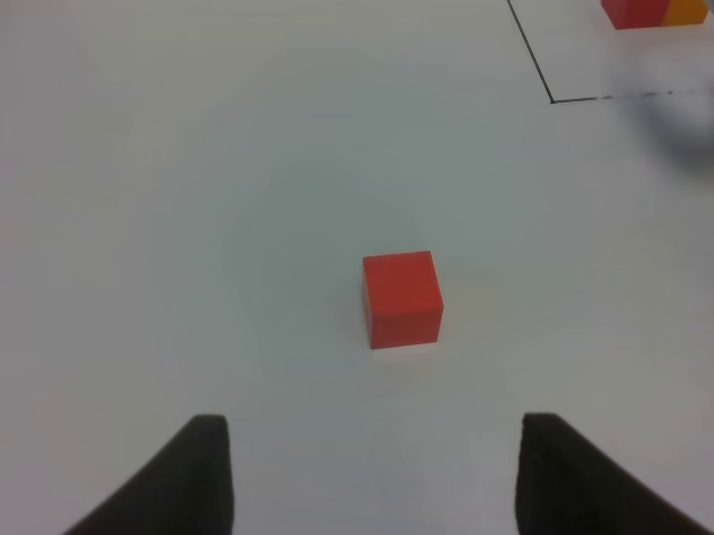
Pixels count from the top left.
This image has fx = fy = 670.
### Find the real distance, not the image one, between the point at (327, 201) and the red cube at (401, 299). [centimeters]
about 12.8 cm

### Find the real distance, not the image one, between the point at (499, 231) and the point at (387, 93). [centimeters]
about 16.2 cm

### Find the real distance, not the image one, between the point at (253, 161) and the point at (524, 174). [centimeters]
about 19.1 cm

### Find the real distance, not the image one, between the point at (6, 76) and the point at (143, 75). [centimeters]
about 10.8 cm

